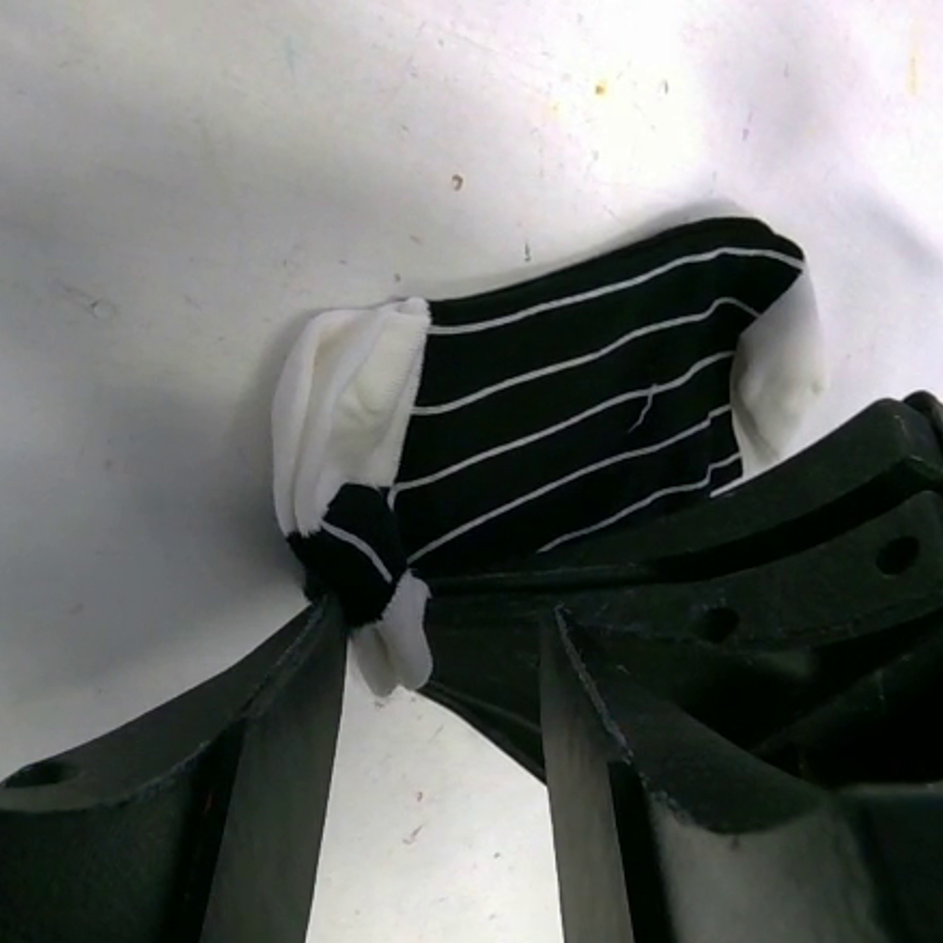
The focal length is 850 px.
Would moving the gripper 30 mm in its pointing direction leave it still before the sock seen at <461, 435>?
yep
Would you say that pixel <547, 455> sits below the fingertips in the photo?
nope
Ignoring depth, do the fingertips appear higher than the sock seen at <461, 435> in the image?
nope
